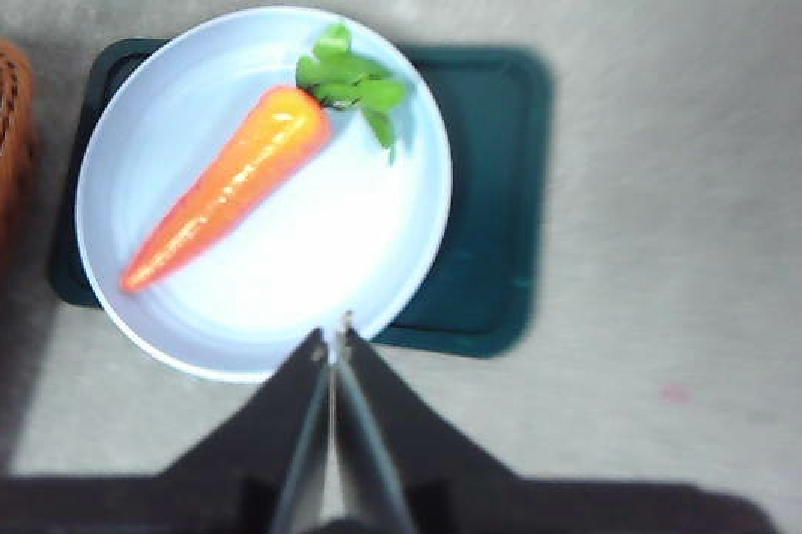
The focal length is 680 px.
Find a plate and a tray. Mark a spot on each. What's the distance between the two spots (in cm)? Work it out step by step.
Plate: at (345, 239), depth ≈ 35.1 cm
Tray: at (468, 307), depth ≈ 33.5 cm
Gap across the image ≈ 6.9 cm
Depth gap = 35.1 − 33.5 = 1.6 cm
Total distance = √(gap across the image² + depth gap²) = √(6.9² + 1.6²) = 7.1 cm
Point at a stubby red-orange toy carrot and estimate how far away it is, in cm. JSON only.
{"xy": [285, 130], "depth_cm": 33.2}
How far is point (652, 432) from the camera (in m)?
0.31
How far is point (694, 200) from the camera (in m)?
0.33
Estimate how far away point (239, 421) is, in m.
0.09
